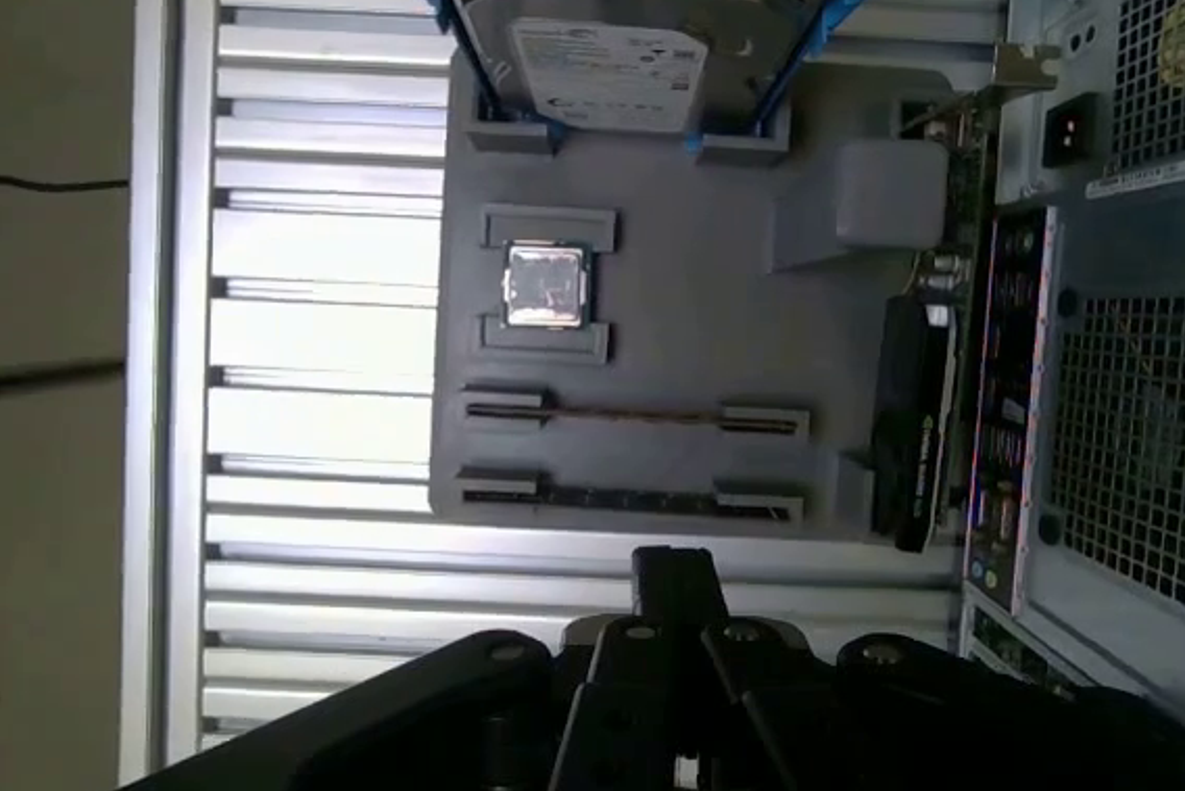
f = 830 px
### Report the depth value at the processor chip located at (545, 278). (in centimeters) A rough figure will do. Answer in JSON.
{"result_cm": 34}

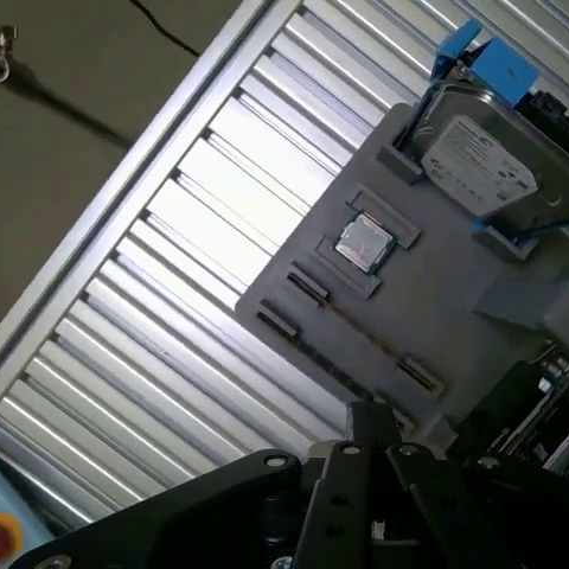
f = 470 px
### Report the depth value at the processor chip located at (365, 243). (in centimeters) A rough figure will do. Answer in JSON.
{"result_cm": 34}

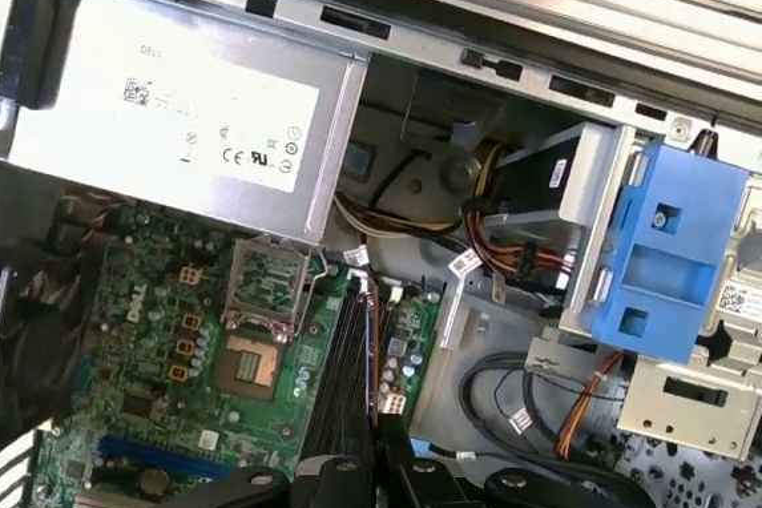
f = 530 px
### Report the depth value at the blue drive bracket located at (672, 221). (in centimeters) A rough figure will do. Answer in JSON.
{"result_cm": 21}

